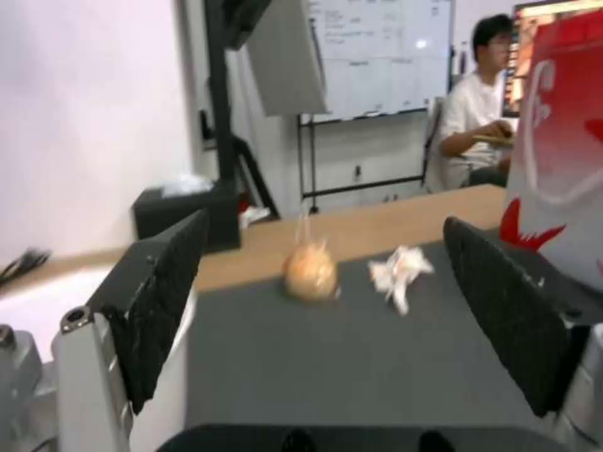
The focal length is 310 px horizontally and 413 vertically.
range to pixel <375, 263>:
54 centimeters
pixel <382, 140> to pixel <39, 204> depth separation:
265 centimeters
distance camera to pixel <416, 192>:
344 centimeters
